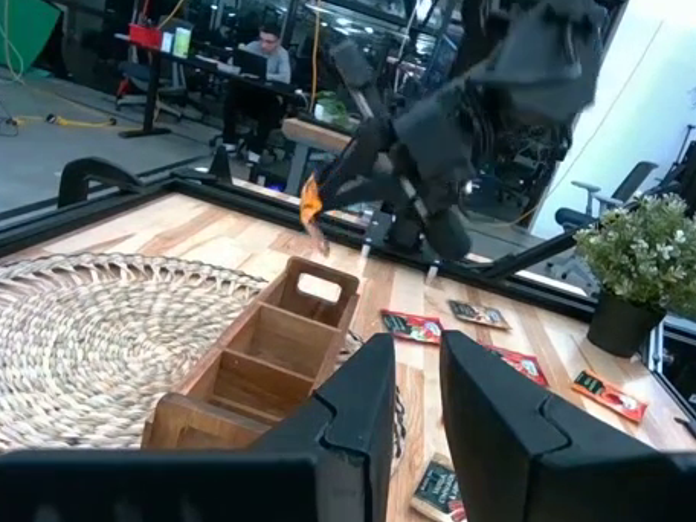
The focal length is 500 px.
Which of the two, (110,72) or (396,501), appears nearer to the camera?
(396,501)

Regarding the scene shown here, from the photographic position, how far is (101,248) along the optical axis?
0.529 meters

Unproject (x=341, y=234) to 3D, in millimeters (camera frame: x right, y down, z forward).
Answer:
(-9, -41, 775)

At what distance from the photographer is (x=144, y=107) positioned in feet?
15.687

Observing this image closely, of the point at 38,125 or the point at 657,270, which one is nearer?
the point at 657,270

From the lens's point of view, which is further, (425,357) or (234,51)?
(234,51)

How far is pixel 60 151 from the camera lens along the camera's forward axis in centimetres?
384.5

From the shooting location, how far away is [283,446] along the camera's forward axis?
6.1 cm

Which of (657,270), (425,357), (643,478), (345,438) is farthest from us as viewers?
(657,270)

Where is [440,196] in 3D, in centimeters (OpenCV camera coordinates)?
(6.8, -4.7, 35.9)

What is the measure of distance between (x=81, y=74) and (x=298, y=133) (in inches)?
141.72

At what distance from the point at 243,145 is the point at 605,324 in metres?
4.261

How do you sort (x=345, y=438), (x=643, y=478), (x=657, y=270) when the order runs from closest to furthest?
(x=643, y=478) → (x=345, y=438) → (x=657, y=270)

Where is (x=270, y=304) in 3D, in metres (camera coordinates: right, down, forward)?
(-0.065, 0.037, 0.426)

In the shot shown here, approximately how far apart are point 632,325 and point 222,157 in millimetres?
691

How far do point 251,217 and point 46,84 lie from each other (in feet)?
17.660

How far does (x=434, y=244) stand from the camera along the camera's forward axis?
0.385 metres

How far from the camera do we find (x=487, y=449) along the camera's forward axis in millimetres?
72

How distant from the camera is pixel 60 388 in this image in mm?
326

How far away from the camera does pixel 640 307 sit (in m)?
0.616

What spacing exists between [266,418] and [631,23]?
4960mm

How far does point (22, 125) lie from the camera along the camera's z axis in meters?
4.163

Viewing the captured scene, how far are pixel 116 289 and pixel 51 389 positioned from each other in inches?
5.75
